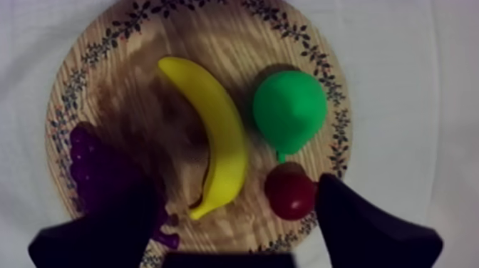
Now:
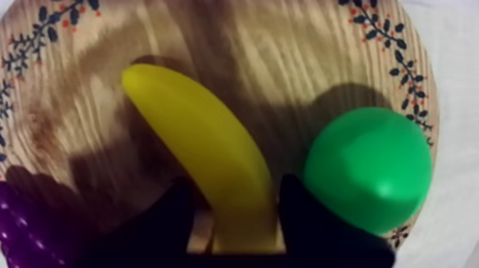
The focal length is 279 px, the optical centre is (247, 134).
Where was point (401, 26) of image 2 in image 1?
[304, 26]
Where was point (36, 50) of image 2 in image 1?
[104, 52]
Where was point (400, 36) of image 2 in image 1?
[305, 32]
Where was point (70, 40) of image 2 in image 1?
[124, 46]
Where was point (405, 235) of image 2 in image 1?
[344, 167]
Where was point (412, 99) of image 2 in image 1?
[320, 69]
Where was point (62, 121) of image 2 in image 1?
[117, 92]
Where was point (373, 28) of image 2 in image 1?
[286, 30]
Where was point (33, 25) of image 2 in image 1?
[102, 38]
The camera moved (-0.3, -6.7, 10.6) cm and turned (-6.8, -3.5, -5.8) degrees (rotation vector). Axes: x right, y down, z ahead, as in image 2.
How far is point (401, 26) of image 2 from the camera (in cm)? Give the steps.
Same point in image 1: (304, 26)
Lens distortion: too large to triangulate
Estimated depth ≈ 12.9 cm
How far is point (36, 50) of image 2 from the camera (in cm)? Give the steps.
Same point in image 1: (104, 52)
Lens distortion: too large to triangulate
Estimated depth ≈ 9.6 cm
